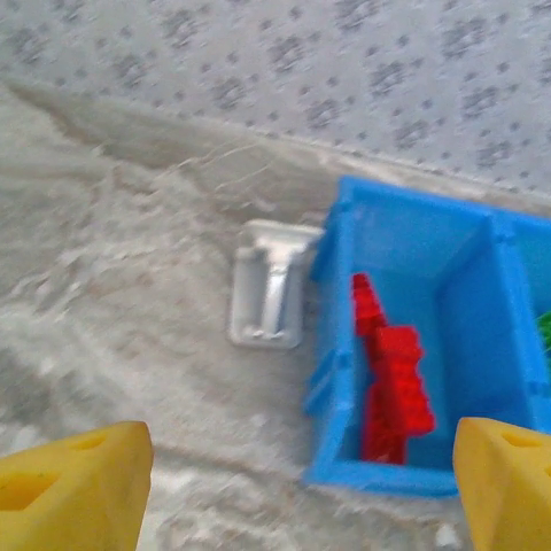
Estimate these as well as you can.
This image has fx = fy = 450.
(1) Which side of the image would the red legos at [393, 385] move toward on its way to the white bracket at [269, 284], the left or the right?
Solution: left
(2) Is the white bracket at [269, 284] narrow enough to fit in the gripper, which opens to 10 centimetres?
Solution: yes
(3) Which way does the bin at [427, 475] need to move, left or right, to be horizontally centred in the photo?
Solution: left
(4) In screen terms, is the bin at [427, 475] up or down from the red legos at [393, 385]?
Solution: down
(5) Going by the picture alone, is the red legos at [393, 385] up or down from the white bracket at [269, 284]? One word.
Solution: down
